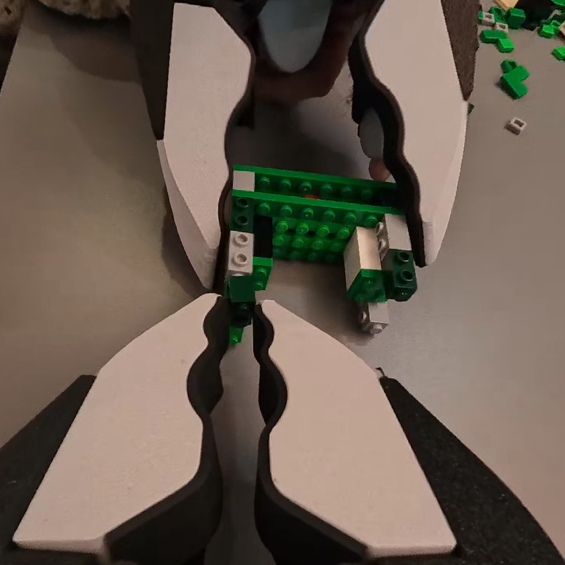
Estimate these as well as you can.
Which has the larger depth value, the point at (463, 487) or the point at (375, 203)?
the point at (375, 203)

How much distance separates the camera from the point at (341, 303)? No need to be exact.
approx. 0.19 meters

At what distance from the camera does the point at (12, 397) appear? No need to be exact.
approx. 0.14 meters

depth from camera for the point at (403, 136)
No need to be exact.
approx. 0.16 meters

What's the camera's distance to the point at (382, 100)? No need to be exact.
approx. 0.16 meters

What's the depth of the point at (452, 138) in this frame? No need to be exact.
approx. 0.16 meters

